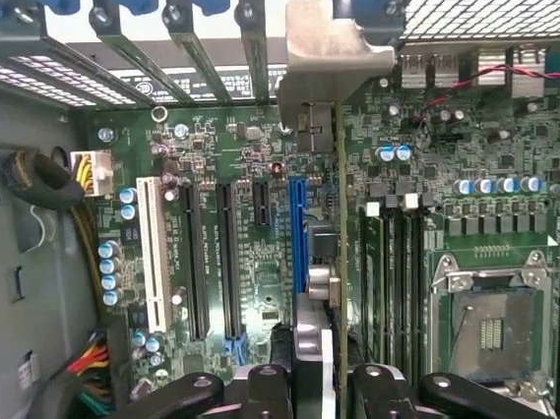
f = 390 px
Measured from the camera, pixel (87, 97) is 19 centimeters away.
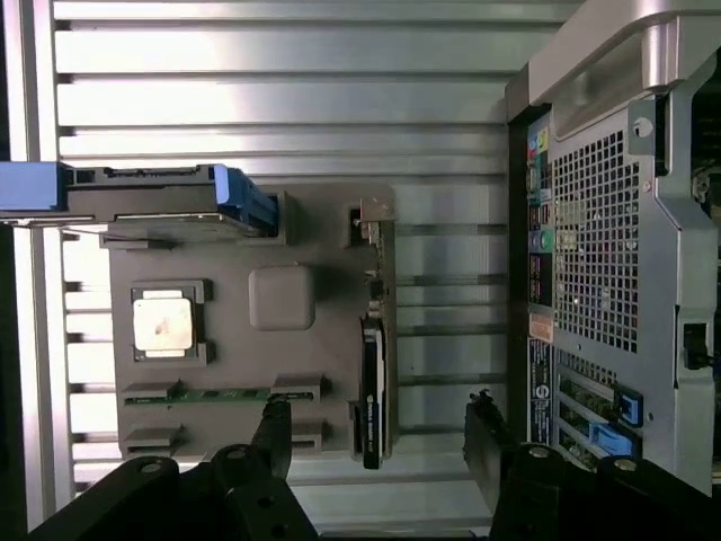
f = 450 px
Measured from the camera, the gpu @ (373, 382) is 27 centimeters away.
